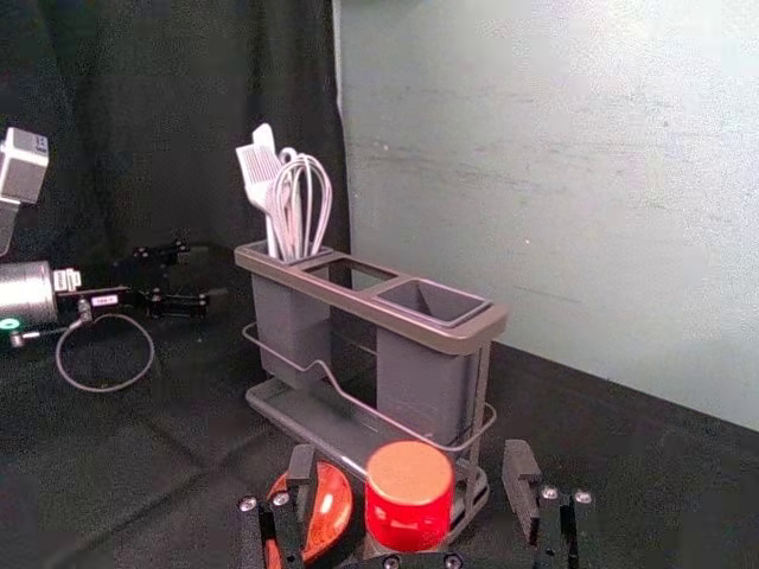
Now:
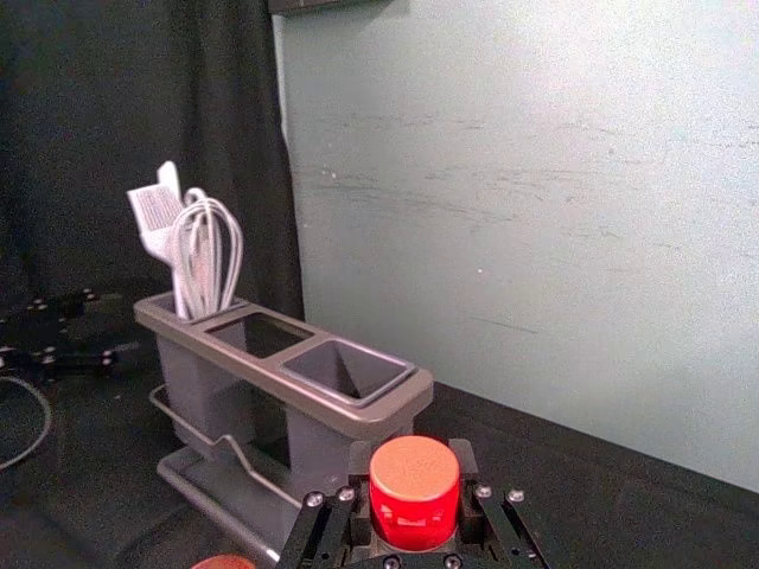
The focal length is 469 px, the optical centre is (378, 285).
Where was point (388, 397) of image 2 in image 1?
[471, 322]
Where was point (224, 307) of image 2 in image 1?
[314, 253]
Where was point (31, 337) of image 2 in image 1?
[139, 279]
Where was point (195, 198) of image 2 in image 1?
[288, 157]
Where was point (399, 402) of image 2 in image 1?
[481, 325]
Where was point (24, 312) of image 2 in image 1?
[131, 258]
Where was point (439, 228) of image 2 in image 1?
[488, 199]
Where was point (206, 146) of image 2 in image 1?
[266, 117]
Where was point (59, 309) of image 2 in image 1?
[159, 257]
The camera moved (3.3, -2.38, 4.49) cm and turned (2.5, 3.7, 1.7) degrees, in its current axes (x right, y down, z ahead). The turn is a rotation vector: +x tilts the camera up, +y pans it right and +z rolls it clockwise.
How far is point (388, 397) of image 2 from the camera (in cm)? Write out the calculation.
Match in image 1: (471, 322)
Lens distortion: small
Without the rotation = (471, 322) rotated by (-2.5, -3.7, -1.7) degrees = (442, 340)
Shift in y = 340 - 397 = -57 px
Pixels from centre = 340 - 285 = 55 px
Depth = (focal length * move down - pixels from centre * move ahead) / shift = (469 * (-2.38) - 55 * 4.49) / (-57) = (-1116.22 - 246.95) / (-57) = -1363.17 / (-57) = 23.9 cm
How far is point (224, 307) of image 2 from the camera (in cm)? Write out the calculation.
Match in image 1: (314, 253)
Lens distortion: small
Without the rotation = (314, 253) rotated by (-2.5, -3.7, -1.7) degrees = (282, 276)
Shift in x = 282 - 224 = 58 px
Pixels from centre = 282 - 378 = -96 px
Depth = (focal length * move right - pixels from centre * move ahead) / shift = (469 * 3.3 - (-96) * 4.49) / 58 = (1547.7 - (-431.04)) / 58 = 1978.74 / 58 = 34.1 cm
